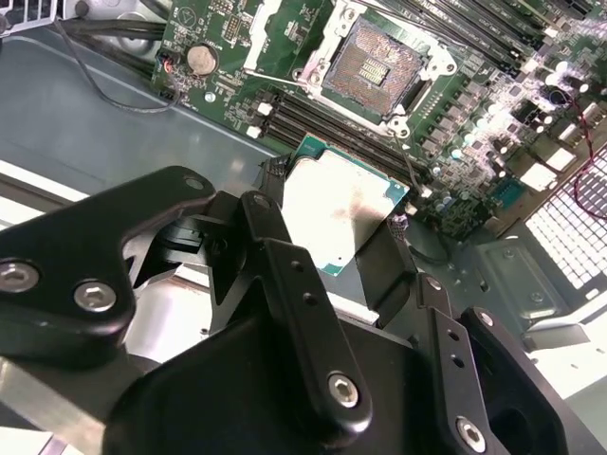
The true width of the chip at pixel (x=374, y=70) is 2.3 inches.
